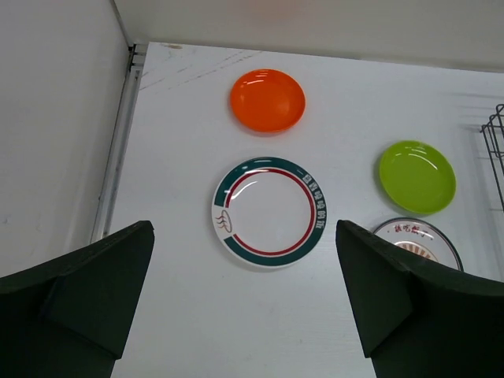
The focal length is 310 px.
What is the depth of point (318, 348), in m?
0.48
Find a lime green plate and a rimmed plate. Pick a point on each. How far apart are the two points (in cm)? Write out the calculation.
Lime green plate: pixel (417, 176), depth ≈ 59.4 cm
Rimmed plate: pixel (268, 205), depth ≈ 55.0 cm
Difference in the image plane ≈ 29.6 cm
Depth difference = 59.4 - 55.0 = 4.4 cm
Total distance = sqrt(difference in the image plane^2 + depth difference^2) = sqrt(29.6^2 + 4.4^2) = 29.9 cm
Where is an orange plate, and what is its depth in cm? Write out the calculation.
Position in the image: (266, 96)
Opposite edges: (231, 100), (305, 100)
Span in pixels = 305 - 231 = 74 px
True span ≈ 15.0 cm
Distance from the camera = focal length * true span / span in pixels = 310 * 15.0 / 74 = 62.8 cm
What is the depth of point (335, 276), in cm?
52.1
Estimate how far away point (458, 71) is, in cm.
70.2
